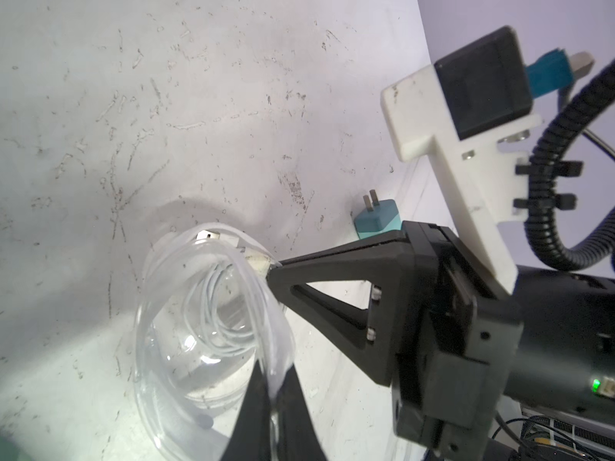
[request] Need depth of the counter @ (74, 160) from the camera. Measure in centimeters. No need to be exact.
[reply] Maybe 11 centimeters.
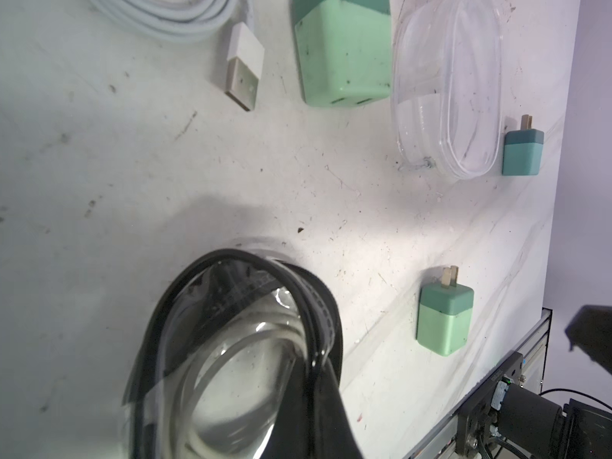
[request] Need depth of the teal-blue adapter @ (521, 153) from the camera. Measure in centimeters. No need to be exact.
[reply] Maybe 27 centimeters.
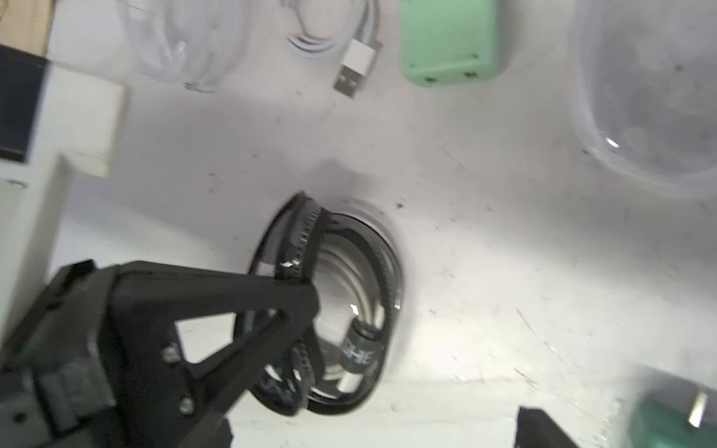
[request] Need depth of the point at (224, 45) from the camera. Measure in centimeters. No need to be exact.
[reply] Maybe 24 centimeters.
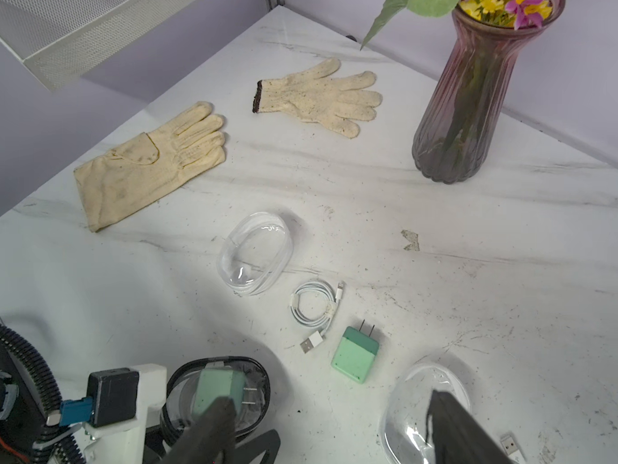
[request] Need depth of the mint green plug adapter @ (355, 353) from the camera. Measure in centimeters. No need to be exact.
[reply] Maybe 33 centimeters.
